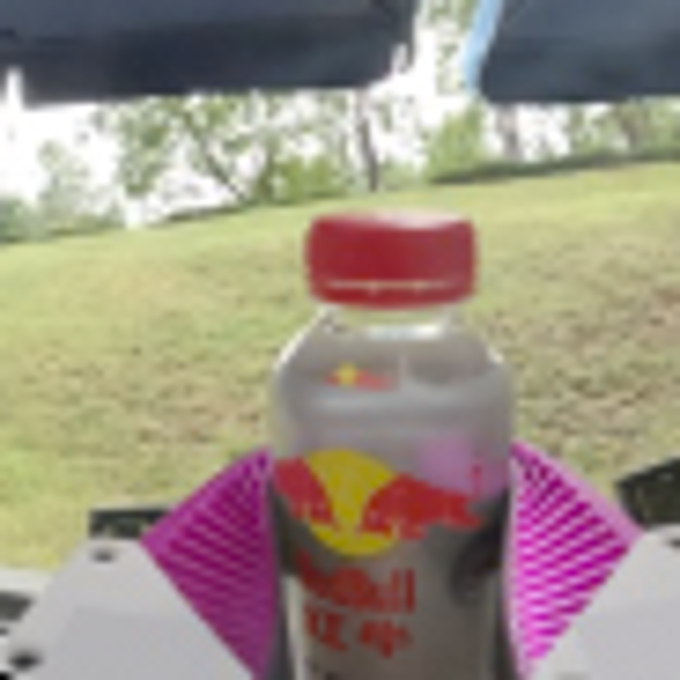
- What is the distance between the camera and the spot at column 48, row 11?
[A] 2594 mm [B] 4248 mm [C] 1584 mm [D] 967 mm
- [C]
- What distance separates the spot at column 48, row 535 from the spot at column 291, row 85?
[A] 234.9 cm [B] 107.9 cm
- [A]
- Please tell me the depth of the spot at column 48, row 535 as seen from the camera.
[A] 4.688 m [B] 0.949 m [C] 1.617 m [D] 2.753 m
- [D]
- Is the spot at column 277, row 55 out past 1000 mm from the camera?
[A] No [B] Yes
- [B]
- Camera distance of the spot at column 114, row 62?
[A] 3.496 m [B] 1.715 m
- [B]
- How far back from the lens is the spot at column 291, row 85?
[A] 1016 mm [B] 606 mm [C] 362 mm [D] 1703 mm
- [D]
